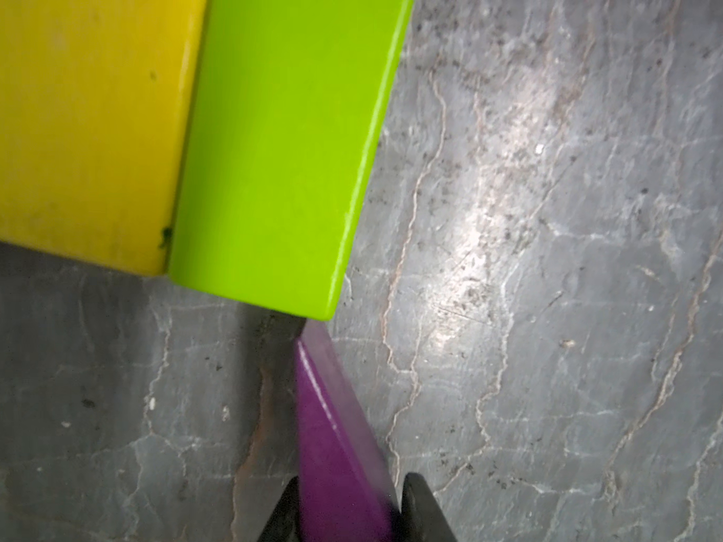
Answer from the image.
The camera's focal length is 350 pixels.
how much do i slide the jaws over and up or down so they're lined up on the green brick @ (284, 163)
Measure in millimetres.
Left by 11 mm, then up by 81 mm.
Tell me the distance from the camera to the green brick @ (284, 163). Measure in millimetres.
55 mm.
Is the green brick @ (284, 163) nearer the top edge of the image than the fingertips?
Yes.
